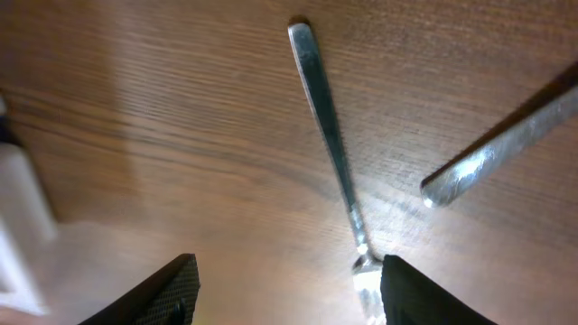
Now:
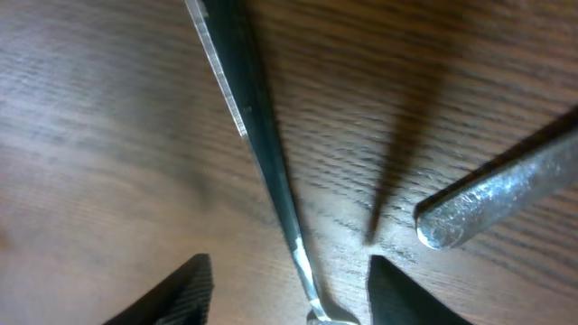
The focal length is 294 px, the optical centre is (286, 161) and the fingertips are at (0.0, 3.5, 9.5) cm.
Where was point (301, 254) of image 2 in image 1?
[354, 215]
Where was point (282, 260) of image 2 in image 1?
[338, 224]
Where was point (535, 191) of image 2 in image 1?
[484, 170]
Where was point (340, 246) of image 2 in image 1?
[375, 211]
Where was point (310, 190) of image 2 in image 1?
[358, 176]
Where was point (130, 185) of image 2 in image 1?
[245, 178]
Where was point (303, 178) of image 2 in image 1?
[354, 169]
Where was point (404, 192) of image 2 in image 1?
[413, 175]
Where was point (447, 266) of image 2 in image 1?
[442, 221]
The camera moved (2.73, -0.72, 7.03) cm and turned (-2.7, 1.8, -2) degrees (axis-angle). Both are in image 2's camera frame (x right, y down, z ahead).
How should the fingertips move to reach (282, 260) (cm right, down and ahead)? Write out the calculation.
Same point in image 1: (338, 224)
Lens distortion: small
Without the rotation = (338, 224) rotated by (2.7, -1.8, 2) degrees = (326, 211)
Parallax in y = 211 - 260 = -49 px
Pixels from centre = 211 - 161 = 50 px
Depth = (focal length × move down - pixels from centre × move ahead) / parallax = (294 × (-0.72) - 50 × 7.03) / (-49) = (-211.68 - 351.5) / (-49) = -563.18 / (-49) = 11.5 cm
Right of the camera = (x - centre x) × depth / focal length = (282 - 286) × 11.5 / 294 = -0.2 cm
Down from the camera = (y - centre y) × depth / focal length = (260 - 161) × 11.5 / 294 = 3.9 cm
From the fingertips = (right, down, depth) - fingertips = (-0.2, 3.9, 11.5) - (0.0, 3.5, 9.5) = (-0.2, 0.4, 2.0) cm
Would closing now pinch that exact spot? no
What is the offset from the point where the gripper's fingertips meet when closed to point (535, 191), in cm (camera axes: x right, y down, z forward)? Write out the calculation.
Same point in image 1: (484, 170)
Lens distortion: small
Without the rotation = (484, 170) rotated by (2.7, -1.8, 2) degrees = (471, 163)
Parallax in x = 471 - 535 = -64 px
Pixels from centre = 471 - 286 = 185 px
Depth = (focal length × move right - pixels from centre × move ahead) / parallax = (294 × 2.73 - 185 × 7.03) / (-64) = (802.62 - 1300.55) / (-64) = -497.93 / (-64) = 7.8 cm
Right of the camera = (x - centre x) × depth / focal length = (535 - 286) × 7.8 / 294 = 6.6 cm
Down from the camera = (y - centre y) × depth / focal length = (191 - 161) × 7.8 / 294 = 0.8 cm
From the fingertips = (right, down, depth) - fingertips = (6.6, 0.8, 7.8) - (0.0, 3.5, 9.5) = (6.6, -2.7, -1.7) cm
Would closing now pinch that exact spot? no
